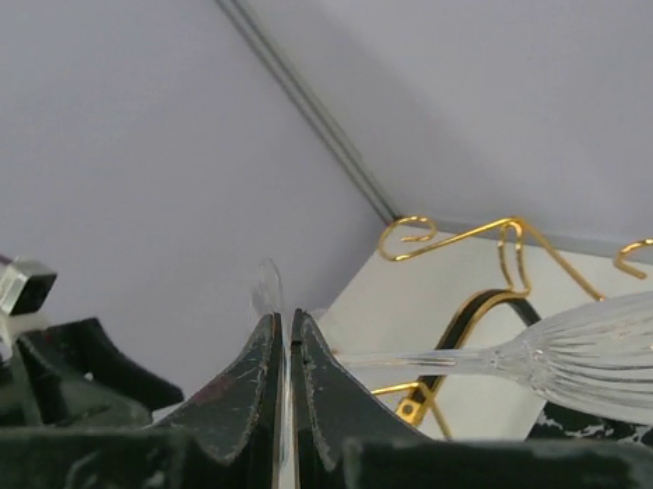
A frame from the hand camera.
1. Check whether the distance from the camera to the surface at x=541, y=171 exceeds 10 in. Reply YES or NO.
YES.
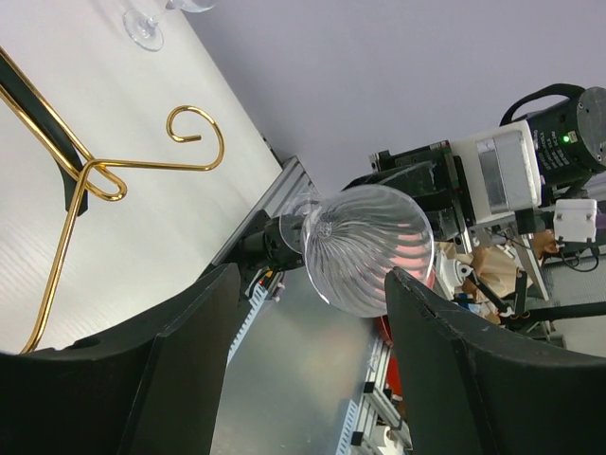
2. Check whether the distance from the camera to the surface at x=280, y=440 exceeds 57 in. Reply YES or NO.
NO.
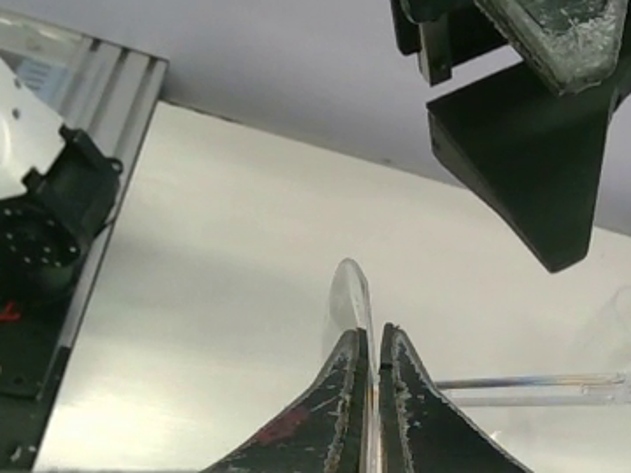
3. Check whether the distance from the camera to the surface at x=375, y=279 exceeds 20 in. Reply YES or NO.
YES.
